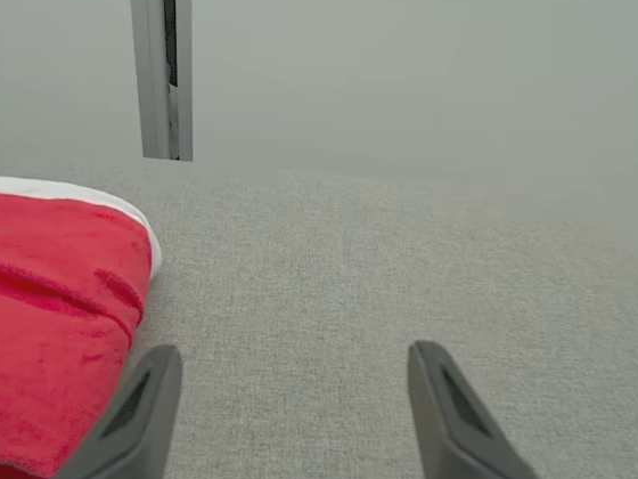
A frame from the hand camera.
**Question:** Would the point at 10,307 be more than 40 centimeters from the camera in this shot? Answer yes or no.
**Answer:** No.

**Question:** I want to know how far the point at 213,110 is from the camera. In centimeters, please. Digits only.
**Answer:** 58.0

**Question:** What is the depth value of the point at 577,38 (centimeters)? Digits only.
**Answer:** 59.4

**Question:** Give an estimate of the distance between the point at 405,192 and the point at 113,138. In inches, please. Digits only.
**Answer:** 13.0

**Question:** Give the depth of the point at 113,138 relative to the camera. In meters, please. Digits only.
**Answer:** 0.579

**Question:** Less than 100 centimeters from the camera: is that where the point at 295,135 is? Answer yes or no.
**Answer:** Yes.

